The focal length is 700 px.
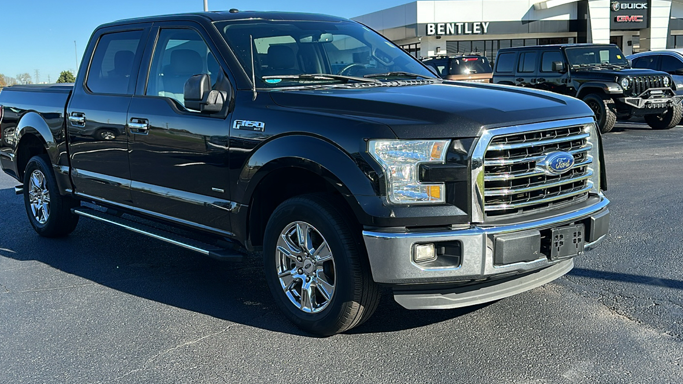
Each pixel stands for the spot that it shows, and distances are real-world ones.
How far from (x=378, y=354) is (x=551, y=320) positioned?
1.24 m

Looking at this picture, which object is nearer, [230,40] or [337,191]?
[337,191]

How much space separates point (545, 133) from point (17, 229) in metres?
5.86

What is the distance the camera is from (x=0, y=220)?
7956 millimetres

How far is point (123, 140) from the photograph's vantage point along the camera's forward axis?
5520mm

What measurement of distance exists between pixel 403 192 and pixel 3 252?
4.48 meters

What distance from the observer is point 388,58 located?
5514 millimetres

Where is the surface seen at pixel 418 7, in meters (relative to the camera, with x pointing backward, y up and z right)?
(-46.49, 12.25, 5.11)

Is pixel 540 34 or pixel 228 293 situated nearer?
pixel 228 293

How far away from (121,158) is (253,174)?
1.71 metres

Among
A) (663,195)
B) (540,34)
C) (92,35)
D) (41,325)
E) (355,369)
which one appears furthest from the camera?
(540,34)

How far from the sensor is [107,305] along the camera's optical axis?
16.1 feet

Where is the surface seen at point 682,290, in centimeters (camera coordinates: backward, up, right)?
(-509, -68, 237)

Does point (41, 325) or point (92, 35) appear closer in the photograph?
point (41, 325)

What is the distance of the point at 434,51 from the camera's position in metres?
49.8

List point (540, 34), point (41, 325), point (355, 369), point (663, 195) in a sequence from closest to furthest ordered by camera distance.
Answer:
1. point (355, 369)
2. point (41, 325)
3. point (663, 195)
4. point (540, 34)

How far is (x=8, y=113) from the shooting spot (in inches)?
287

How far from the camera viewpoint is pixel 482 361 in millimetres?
3922

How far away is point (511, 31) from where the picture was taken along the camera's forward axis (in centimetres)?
4874

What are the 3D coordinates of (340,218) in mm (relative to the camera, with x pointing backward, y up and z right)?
(-4021, -153, -7)

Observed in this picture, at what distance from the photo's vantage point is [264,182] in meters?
4.45

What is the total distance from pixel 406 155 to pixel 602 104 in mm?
12751

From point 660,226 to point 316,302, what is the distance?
13.6 feet
